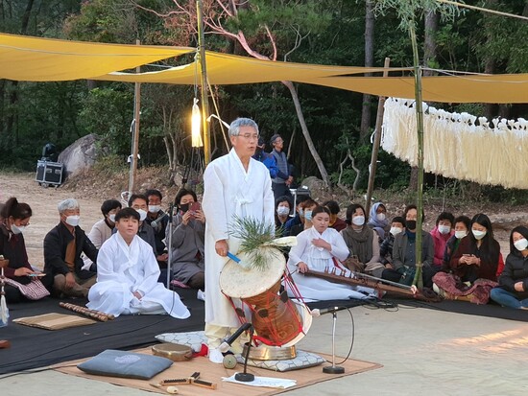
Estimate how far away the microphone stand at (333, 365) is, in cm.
502.0
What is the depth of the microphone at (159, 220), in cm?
835.9
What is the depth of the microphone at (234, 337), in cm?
475.0
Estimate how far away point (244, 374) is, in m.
4.773
